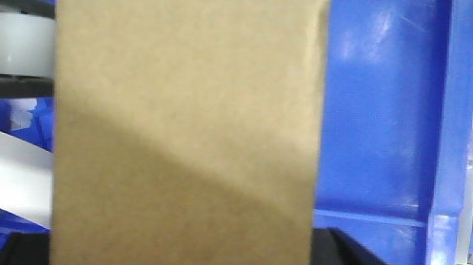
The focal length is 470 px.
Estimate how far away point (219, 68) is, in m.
0.081
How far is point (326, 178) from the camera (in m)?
0.290
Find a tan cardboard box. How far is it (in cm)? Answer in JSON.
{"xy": [187, 160], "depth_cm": 8.3}
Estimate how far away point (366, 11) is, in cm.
27.0
